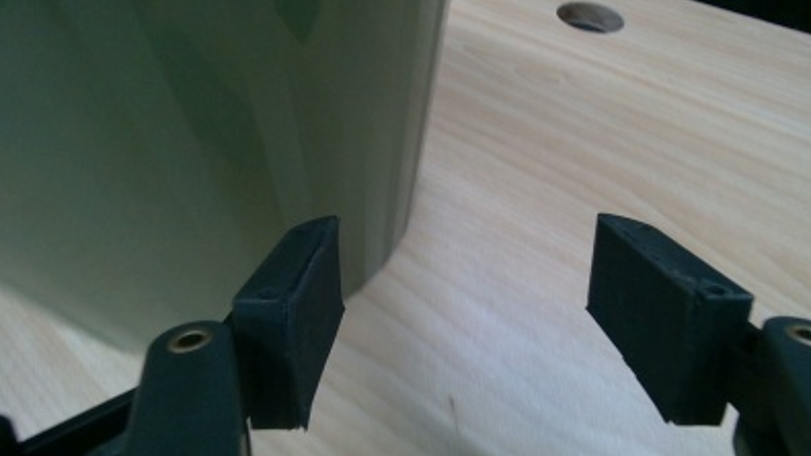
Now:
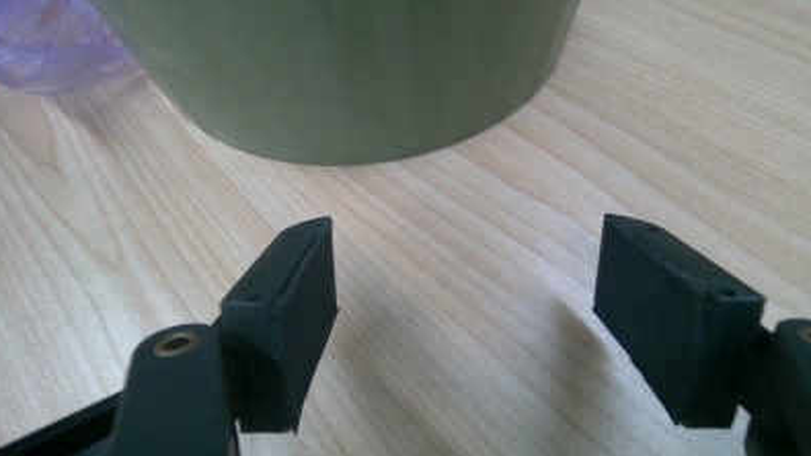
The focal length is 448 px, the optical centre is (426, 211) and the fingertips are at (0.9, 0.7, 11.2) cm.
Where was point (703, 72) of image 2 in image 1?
[508, 215]
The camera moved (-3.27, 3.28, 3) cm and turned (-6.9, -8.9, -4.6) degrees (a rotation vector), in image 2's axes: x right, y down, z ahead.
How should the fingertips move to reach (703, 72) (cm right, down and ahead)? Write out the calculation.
Match in image 1: (508, 215)
Lens distortion: small
With the camera's turn undone = (508, 215) rotated by (6.9, 8.9, 4.6) degrees = (585, 170)
Parallax in x = 585 - 703 = -118 px
Pixels from centre = 585 - 426 = 159 px
Depth = (focal length · move right - pixels from centre · move ahead) / parallax = (448 · (-3.27) - 159 · 3) / (-118) = (-1464.96 - 477) / (-118) = -1941.96 / (-118) = 16.5 cm
Right of the camera ≈ 10.4 cm
Down from the camera ≈ -5.1 cm
Offset = (right, down, depth) - fingertips = (10.4, -5.1, 16.5) - (0.9, 0.7, 11.2) = (9.5, -5.8, 5.3) cm
Is that point where the fingertips would close? no
